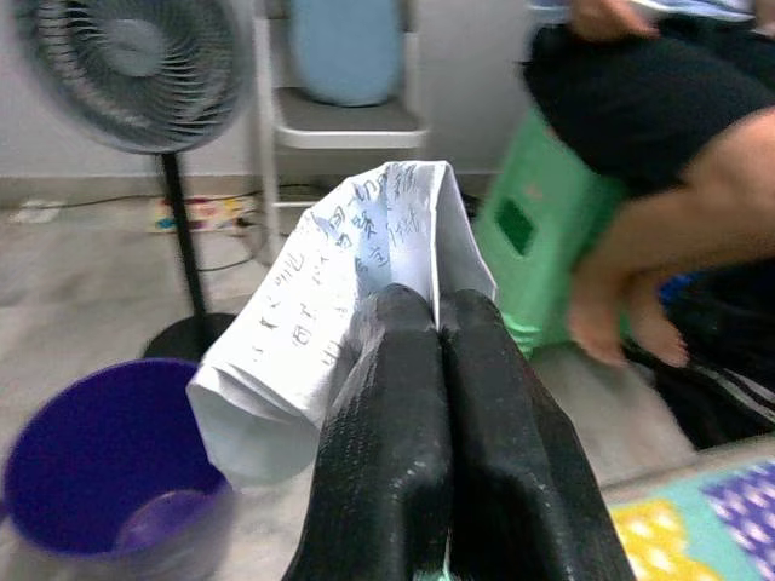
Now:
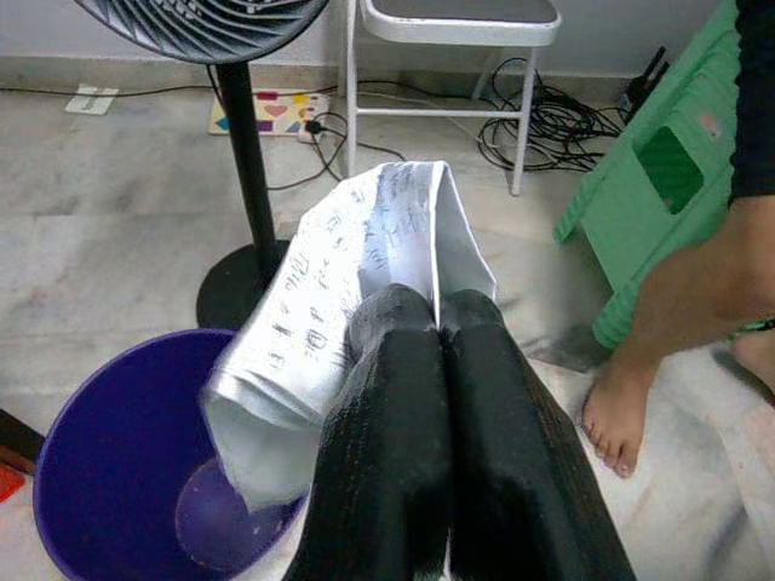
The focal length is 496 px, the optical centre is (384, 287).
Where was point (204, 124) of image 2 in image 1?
[143, 225]
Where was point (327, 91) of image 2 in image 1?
[253, 194]
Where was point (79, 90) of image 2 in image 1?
[26, 204]
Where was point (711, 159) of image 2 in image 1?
[539, 215]
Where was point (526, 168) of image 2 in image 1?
hidden
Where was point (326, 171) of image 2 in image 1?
[253, 258]
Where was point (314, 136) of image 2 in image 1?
[242, 230]
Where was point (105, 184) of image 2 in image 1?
[49, 278]
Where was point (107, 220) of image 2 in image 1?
[50, 309]
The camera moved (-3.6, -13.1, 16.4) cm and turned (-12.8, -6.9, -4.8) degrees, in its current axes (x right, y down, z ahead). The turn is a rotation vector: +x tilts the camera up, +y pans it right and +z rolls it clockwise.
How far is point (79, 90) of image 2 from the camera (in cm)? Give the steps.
Same point in image 1: (26, 204)
Lens distortion: small
With the camera's turn undone = (26, 204) rotated by (12.8, 6.9, 4.8) degrees = (102, 67)
Shift in x = 102 - 79 = 23 px
Pixels from centre = 102 - 384 = -282 px
Depth = (focal length * move right - pixels from centre * move ahead) / shift = (496 * (-3.6) - (-282) * 16.4) / 23 = (-1785.6 - (-4624.8)) / 23 = 2839.2 / 23 = 123.4 cm
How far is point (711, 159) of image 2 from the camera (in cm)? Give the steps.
Same point in image 1: (539, 215)
Lens distortion: small
With the camera's turn undone = (539, 215) rotated by (12.8, 6.9, 4.8) degrees = (630, 107)
Shift in x = 630 - 711 = -81 px
Pixels from centre = 630 - 384 = 246 px
Depth = (focal length * move right - pixels from centre * move ahead) / shift = (496 * (-3.6) - 246 * 16.4) / (-81) = (-1785.6 - 4034.4) / (-81) = -5820 / (-81) = 71.9 cm
